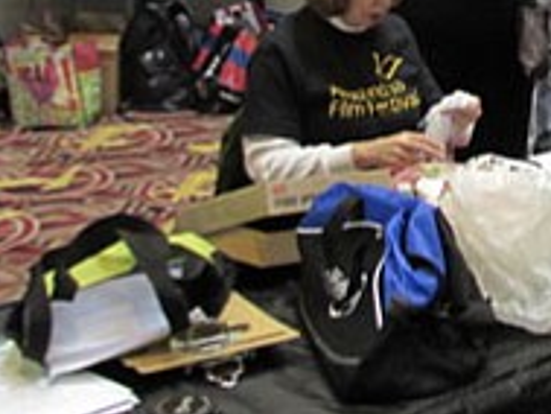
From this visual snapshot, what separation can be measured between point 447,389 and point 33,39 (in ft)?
18.4

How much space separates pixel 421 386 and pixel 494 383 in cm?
12

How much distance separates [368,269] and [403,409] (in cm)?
19

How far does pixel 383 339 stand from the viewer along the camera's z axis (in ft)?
6.55

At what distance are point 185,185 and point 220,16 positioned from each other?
5.71 ft

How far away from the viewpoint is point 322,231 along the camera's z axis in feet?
7.04

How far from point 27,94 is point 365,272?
17.6 ft

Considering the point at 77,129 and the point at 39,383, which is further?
the point at 77,129

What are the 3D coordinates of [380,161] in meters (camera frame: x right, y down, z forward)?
(0.17, -0.07, 2.74)

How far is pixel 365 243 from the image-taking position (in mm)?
2112

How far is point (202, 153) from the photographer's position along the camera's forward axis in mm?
6849

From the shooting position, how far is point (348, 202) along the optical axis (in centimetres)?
219

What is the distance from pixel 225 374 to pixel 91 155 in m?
4.80

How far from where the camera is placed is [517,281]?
2.25 m

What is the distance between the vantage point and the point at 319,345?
206 centimetres

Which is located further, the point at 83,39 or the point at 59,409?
the point at 83,39

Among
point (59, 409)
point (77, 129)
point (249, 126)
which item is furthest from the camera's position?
point (77, 129)

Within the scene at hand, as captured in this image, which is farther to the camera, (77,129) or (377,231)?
(77,129)

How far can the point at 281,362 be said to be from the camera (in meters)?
2.13

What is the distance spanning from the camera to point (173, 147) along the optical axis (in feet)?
22.8

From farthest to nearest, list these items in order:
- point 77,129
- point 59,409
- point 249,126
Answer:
point 77,129
point 249,126
point 59,409

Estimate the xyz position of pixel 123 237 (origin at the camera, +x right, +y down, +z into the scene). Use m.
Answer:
(-0.17, 0.03, 2.01)

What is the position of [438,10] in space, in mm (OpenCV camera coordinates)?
(412, -502, 4328)
